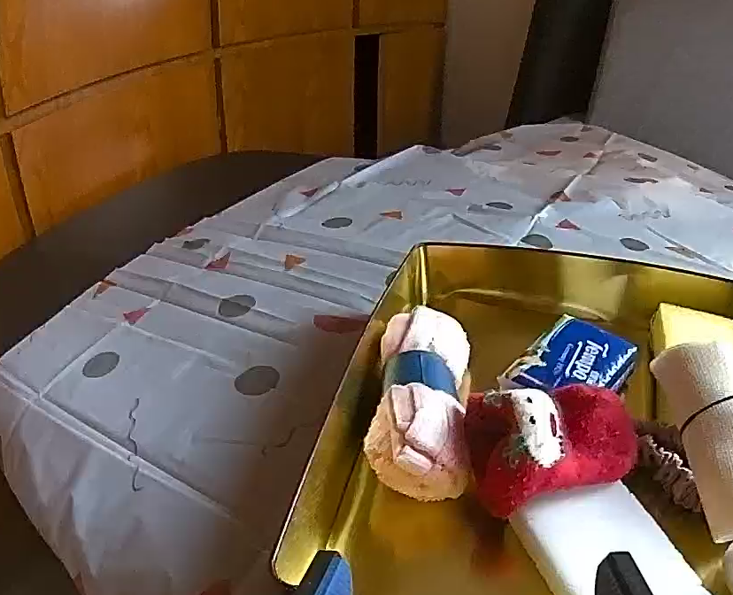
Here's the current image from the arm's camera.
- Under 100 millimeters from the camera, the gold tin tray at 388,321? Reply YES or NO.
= NO.
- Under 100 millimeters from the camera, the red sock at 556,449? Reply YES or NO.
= NO.
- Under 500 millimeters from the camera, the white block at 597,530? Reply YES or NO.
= YES.
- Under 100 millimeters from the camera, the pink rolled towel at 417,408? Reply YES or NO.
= NO.
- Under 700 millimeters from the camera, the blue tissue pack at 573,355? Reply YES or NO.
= YES.
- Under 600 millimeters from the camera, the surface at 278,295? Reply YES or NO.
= YES.
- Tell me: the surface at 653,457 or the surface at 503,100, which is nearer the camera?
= surface at 653,457
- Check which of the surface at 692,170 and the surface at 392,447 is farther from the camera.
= surface at 692,170
